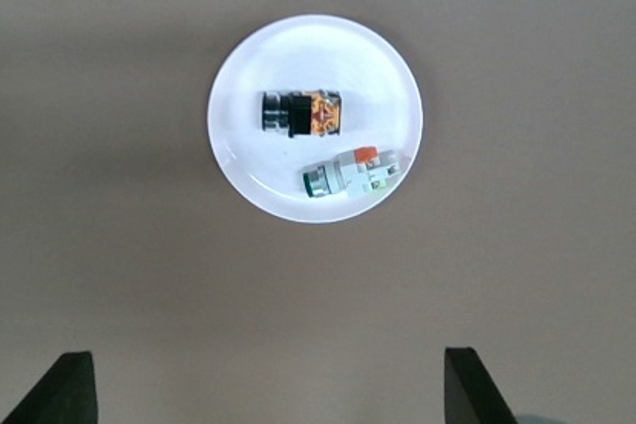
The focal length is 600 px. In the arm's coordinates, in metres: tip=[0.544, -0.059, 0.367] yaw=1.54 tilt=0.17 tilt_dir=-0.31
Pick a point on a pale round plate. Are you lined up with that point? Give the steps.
Pale round plate: at (307, 51)
Where the gripper would land: (311, 101)
Error right in the picture: about -0.003 m
Error up in the picture: about 0.040 m
Picture right, in the arm's axes = (cos(yaw), sin(yaw)) = (cos(1.54), sin(1.54)) = (0.031, 1.000)
Picture up, in the arm's axes = (-sin(yaw), cos(yaw)) = (-1.000, 0.031)
Move = error right * picture right + error up * picture up = -0.003 * (0.031, 1.000) + 0.040 * (-1.000, 0.031) = (-0.040, -0.002) m
New position = tip + move = (0.544, -0.059) + (-0.040, -0.002) = (0.504, -0.061) m
Length of the move = sqrt((-0.040)^2 + (-0.002)^2) = 0.040 m
Lined up (within 0.02 m)? 0.040 >= 0.02, so no
